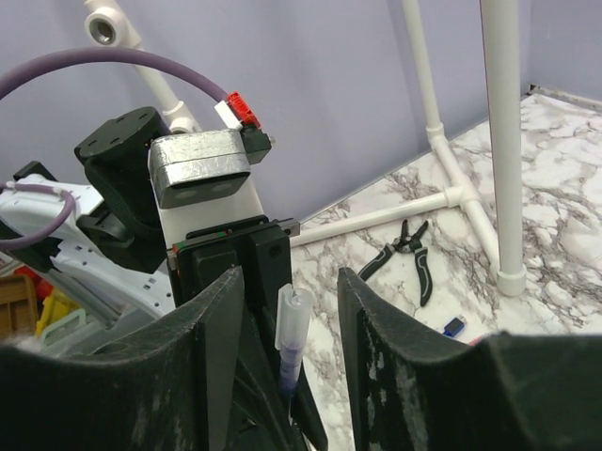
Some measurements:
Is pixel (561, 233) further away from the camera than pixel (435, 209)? no
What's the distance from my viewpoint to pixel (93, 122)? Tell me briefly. Seen from the camera, pixel (93, 122) lies at a depth of 0.569 meters.
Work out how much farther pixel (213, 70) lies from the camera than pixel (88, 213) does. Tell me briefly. Pixel (213, 70) is more remote from the camera than pixel (88, 213) by 0.259 meters.
